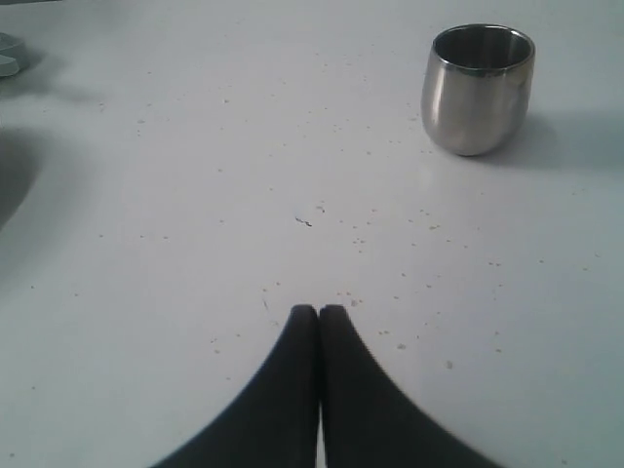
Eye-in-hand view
1. width of the cup?
A) 7 centimetres
B) 5 centimetres
A
2. distance from camera to the cup?
A) 31 centimetres
B) 59 centimetres
A
